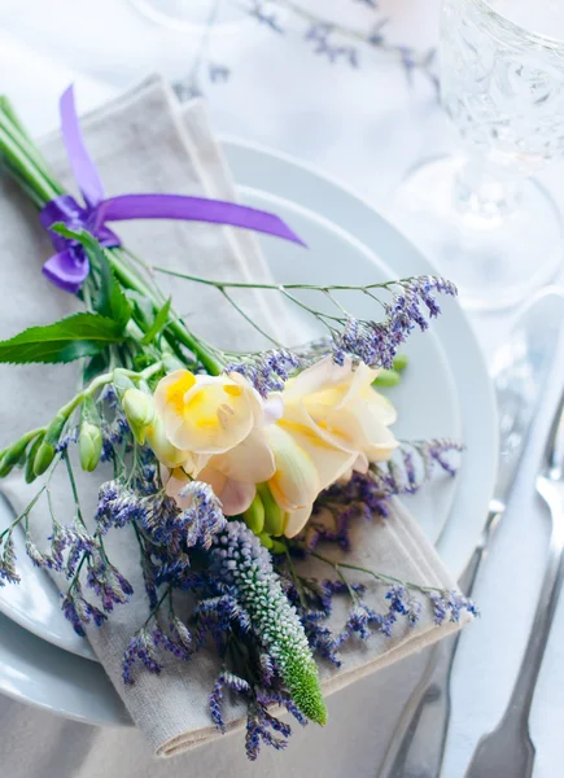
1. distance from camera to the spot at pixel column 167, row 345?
56.2 centimetres.
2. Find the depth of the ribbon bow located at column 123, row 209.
60.0 centimetres.
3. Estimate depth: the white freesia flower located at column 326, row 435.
50.6 centimetres.
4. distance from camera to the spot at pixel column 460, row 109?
67.2 centimetres.
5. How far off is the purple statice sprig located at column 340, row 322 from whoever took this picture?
49.5 centimetres.
